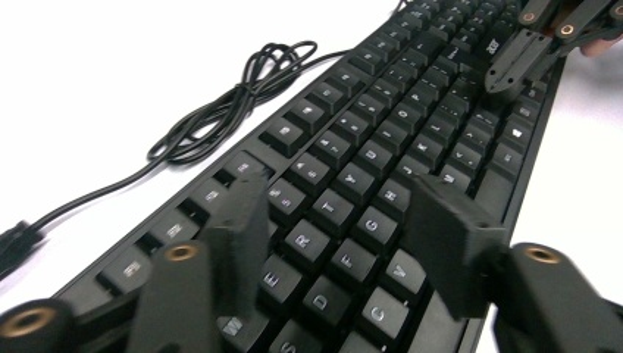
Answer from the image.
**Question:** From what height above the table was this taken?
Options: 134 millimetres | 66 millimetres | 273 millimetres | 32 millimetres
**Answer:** 134 millimetres

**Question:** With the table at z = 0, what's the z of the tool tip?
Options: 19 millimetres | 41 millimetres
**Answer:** 41 millimetres

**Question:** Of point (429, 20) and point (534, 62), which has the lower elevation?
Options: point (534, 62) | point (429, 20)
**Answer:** point (429, 20)

